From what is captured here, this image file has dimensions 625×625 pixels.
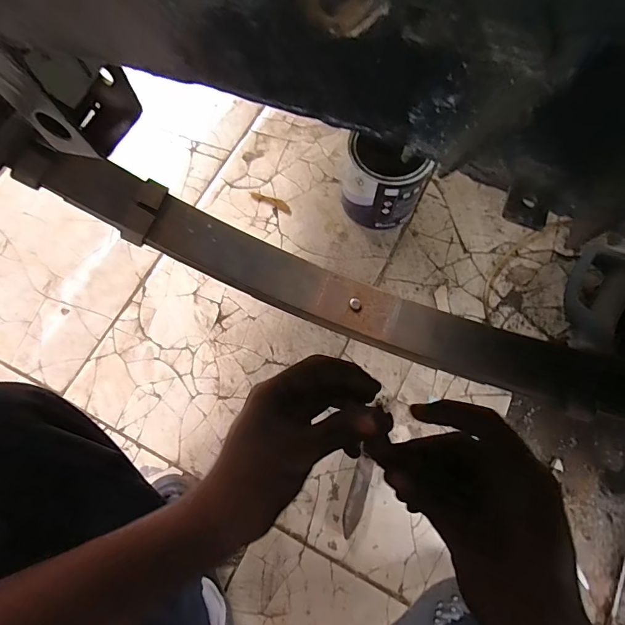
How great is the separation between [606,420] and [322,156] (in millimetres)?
699

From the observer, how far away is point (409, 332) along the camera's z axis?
48.9 cm

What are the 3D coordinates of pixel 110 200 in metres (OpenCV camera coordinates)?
(-0.221, -0.123, 0.439)

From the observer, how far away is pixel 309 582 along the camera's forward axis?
1.956 feet

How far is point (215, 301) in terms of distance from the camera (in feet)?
2.458

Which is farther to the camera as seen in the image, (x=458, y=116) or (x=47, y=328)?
(x=47, y=328)

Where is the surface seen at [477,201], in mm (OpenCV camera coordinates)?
(324, -217, 785)

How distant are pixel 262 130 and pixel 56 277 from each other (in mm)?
504

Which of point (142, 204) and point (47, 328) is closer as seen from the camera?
point (142, 204)

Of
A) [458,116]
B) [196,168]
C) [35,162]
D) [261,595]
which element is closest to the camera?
[458,116]

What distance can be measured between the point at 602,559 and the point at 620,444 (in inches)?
6.99

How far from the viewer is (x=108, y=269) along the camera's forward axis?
0.755 meters

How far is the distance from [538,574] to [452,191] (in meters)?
0.708

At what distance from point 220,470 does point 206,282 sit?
0.536 meters

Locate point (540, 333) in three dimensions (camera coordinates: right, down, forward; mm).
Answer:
(412, 38, 724)

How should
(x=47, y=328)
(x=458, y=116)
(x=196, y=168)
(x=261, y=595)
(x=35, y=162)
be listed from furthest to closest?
(x=196, y=168) > (x=47, y=328) > (x=261, y=595) > (x=35, y=162) > (x=458, y=116)

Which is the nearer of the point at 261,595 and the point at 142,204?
the point at 142,204

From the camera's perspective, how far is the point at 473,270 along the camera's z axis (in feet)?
2.472

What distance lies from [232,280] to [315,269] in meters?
0.103

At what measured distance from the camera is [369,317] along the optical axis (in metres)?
0.485

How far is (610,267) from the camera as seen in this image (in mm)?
666

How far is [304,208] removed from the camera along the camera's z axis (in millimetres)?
795

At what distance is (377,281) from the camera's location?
0.755 metres
